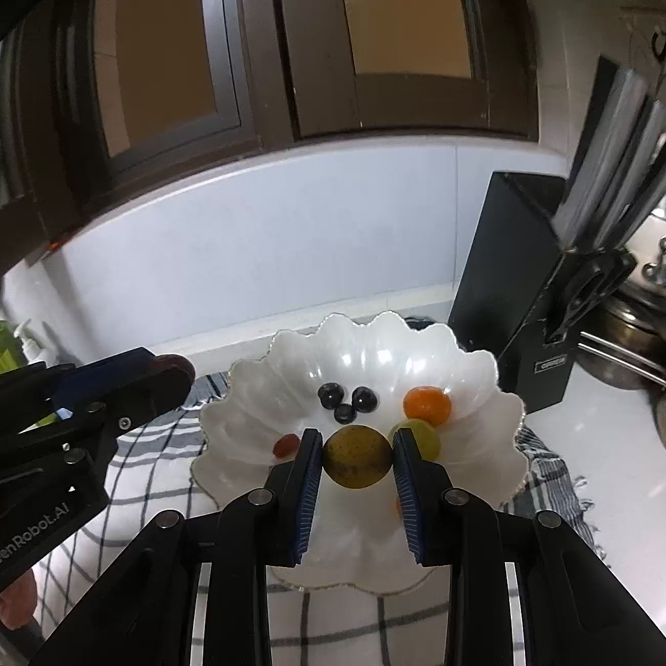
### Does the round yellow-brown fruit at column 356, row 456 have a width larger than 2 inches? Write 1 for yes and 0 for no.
0

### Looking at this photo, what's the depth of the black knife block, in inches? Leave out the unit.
10.0

